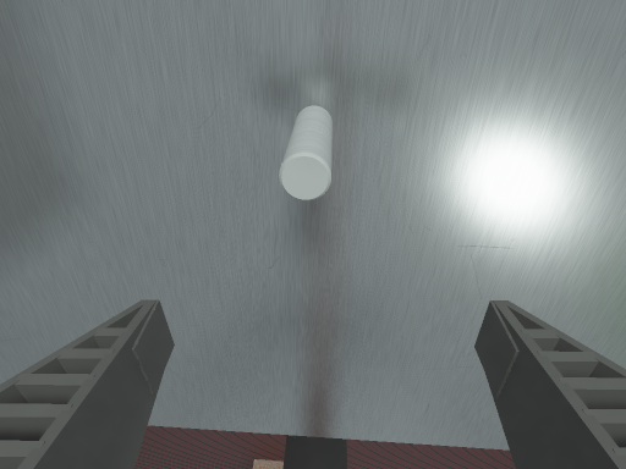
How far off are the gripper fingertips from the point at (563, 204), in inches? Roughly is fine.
The straight-line distance between the gripper tips and the point at (563, 204) is 8 inches.

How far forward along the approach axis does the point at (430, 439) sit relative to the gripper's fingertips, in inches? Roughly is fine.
Moving straight along its axis, the tool tip reaches the level of the point at (430, 439) after 5 inches.

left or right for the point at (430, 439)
The point at (430, 439) is positioned to the gripper's right.

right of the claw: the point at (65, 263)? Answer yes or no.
No.

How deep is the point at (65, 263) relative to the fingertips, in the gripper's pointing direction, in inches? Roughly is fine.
Moving straight along its axis, the tool tip reaches the level of the point at (65, 263) after 5 inches.

